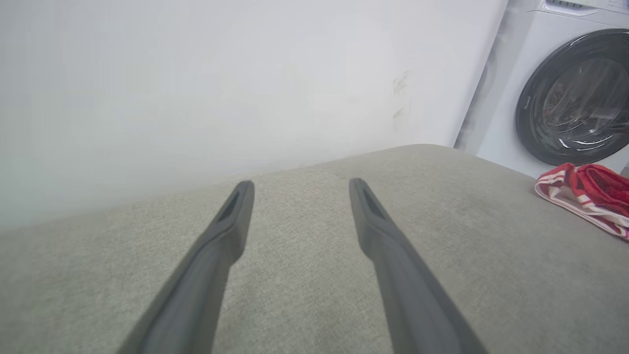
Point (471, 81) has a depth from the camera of 911 mm.
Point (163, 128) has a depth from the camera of 390 mm.
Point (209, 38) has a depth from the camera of 377 mm.
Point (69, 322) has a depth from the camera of 135 mm.
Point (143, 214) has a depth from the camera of 243 mm.
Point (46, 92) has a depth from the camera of 290 mm.
